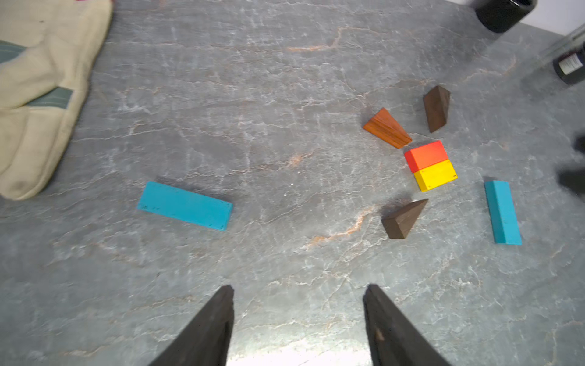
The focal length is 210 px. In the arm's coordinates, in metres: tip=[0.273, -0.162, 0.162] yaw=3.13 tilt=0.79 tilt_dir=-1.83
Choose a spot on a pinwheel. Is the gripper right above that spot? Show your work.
Pinwheel: at (430, 166)
Spot straight below the gripper: (265, 266)
Error right in the image: about 0.233 m
Error up in the image: about 0.122 m
Image right, in the arm's axes = (cos(yaw), sin(yaw)) = (cos(3.13), sin(3.13)) = (-1.000, 0.012)
Image up, in the arm's axes = (-sin(yaw), cos(yaw)) = (-0.012, -1.000)
Move = error right * image right + error up * image up = 0.233 * (-1.000, 0.012) + 0.122 * (-0.012, -1.000) = (-0.234, -0.119) m
Goal = tip + move = (0.273, -0.162) + (-0.234, -0.119) = (0.039, -0.281) m
Distance to move = sqrt((-0.234)^2 + (-0.119)^2) = 0.263 m
Lined up (within 0.02 m)? 0.263 >= 0.02, so no
